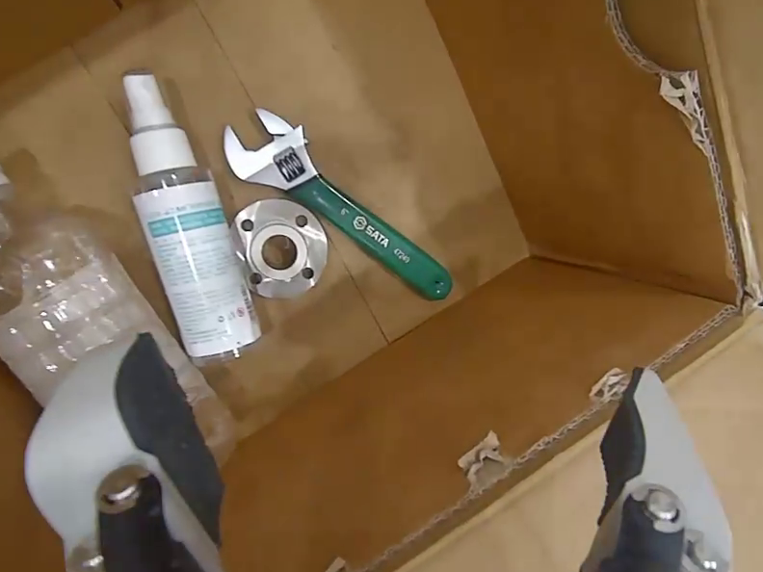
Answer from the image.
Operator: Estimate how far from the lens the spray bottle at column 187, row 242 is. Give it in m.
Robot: 0.22 m.
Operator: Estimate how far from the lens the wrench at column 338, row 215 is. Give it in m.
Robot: 0.26 m.
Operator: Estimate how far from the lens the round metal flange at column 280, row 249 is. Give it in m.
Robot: 0.27 m.
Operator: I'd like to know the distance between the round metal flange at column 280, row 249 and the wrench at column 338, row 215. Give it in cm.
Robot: 4 cm.
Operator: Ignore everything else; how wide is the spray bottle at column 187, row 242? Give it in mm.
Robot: 41 mm.
